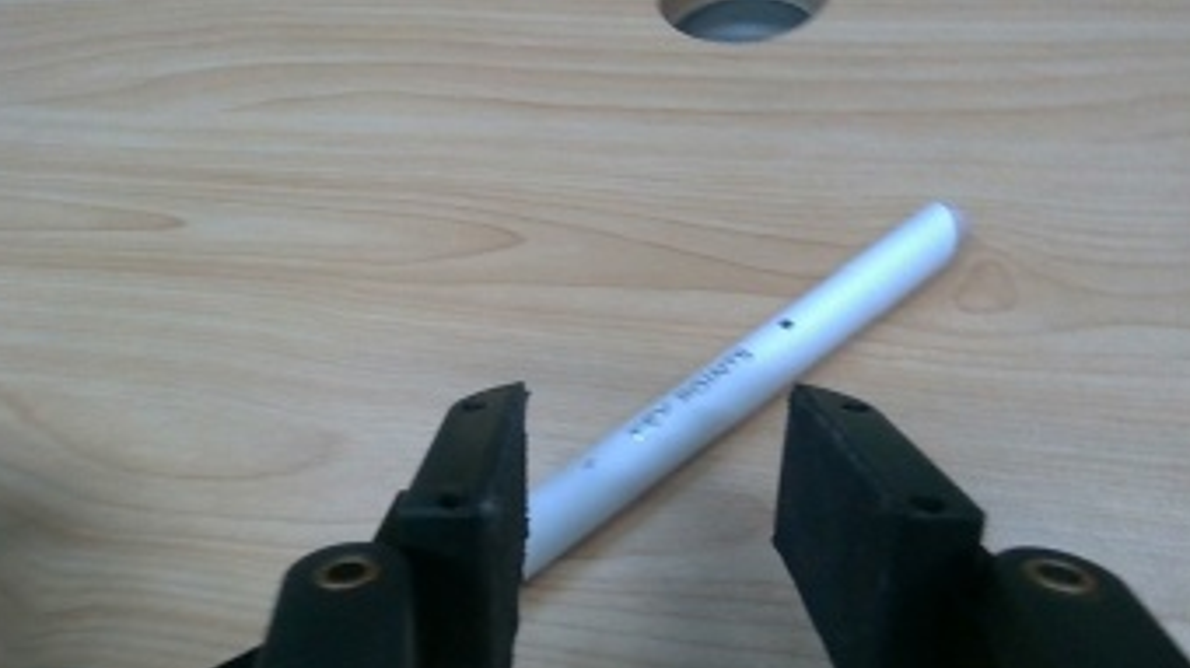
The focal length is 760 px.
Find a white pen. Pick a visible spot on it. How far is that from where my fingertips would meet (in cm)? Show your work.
Where the fingertips would meet: at (640, 459), depth ≈ 11.2 cm
White pen: at (726, 389), depth ≈ 14.4 cm
Ahead = object depth − fingertip depth = 14.4 − 11.2 = 3.2 cm
Right of the fingertips ≈ 1.9 cm
Down from the fingertips ≈ -1.1 cm
Total distance = √(ahead² + right² + down²) = √(3.2² + 1.9² + (-1.1)²) = 3.9 cm
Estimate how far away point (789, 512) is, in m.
0.107
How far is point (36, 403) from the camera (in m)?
0.183
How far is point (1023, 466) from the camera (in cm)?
13.8
